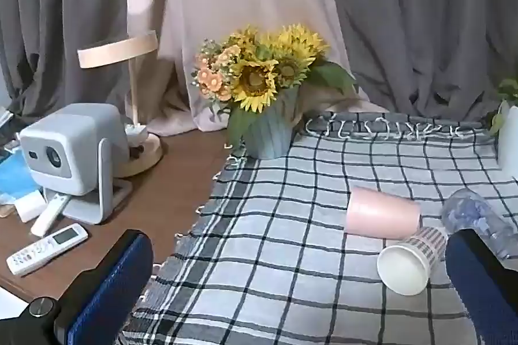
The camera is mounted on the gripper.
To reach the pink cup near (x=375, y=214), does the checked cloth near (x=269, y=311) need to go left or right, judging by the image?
right
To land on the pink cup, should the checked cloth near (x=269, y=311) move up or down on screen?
up
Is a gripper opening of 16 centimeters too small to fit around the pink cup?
no
